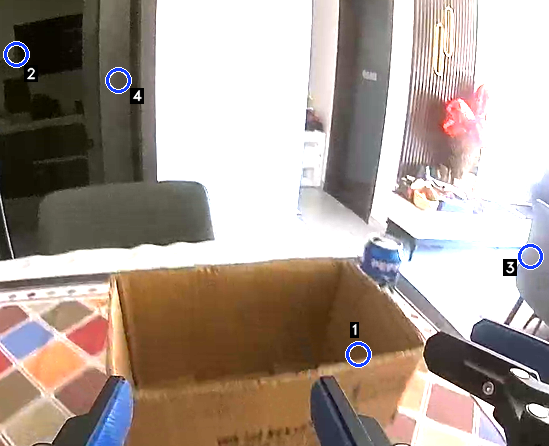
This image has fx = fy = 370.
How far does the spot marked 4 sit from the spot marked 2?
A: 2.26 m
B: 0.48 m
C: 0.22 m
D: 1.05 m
A
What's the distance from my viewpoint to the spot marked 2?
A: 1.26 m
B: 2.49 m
B
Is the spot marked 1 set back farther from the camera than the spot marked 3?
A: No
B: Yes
A
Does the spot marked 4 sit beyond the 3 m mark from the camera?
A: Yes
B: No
B
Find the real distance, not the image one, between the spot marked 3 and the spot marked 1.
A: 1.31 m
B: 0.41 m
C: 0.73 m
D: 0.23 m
A
